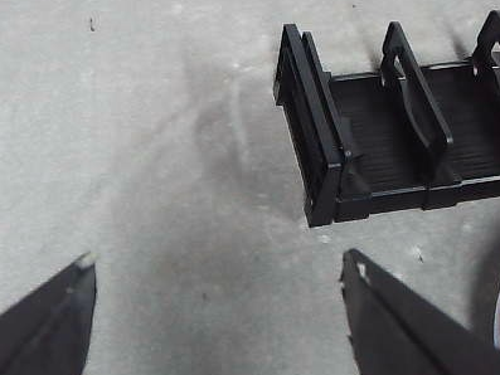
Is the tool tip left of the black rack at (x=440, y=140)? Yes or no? Yes
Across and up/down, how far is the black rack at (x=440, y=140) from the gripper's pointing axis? Right by 13.5 cm; down by 5.8 cm
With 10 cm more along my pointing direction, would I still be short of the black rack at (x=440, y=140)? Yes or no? Yes
